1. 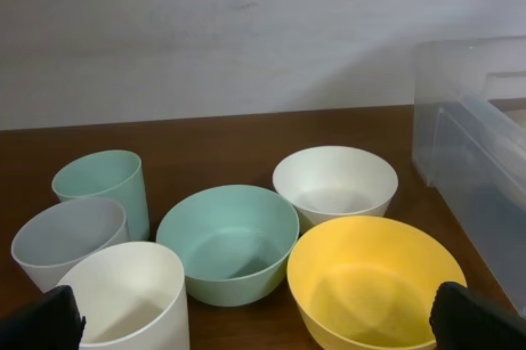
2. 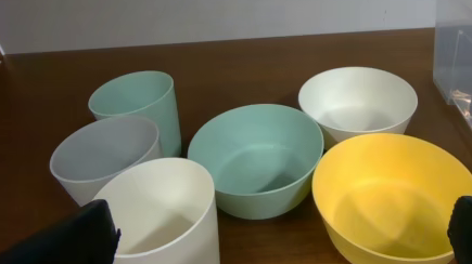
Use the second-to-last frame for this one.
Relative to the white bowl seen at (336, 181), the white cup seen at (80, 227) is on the left in the image.
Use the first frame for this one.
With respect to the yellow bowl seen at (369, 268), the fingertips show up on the left side of the frame.
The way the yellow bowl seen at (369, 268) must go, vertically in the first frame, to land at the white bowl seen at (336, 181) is up.
